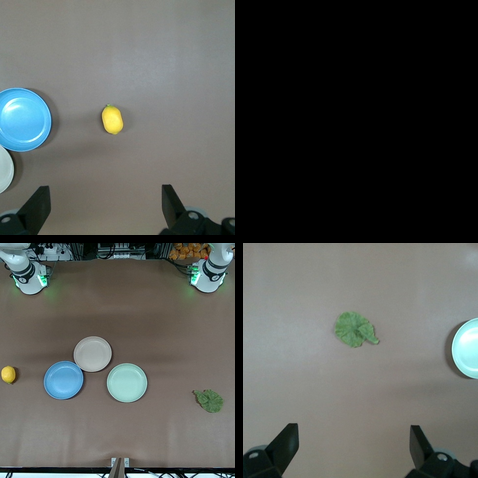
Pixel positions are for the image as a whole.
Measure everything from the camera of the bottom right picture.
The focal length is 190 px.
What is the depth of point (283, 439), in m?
0.124
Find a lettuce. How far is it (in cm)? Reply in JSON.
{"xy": [354, 330], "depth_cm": 61.2}
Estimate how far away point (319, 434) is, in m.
0.637
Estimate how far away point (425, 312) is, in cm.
62.0
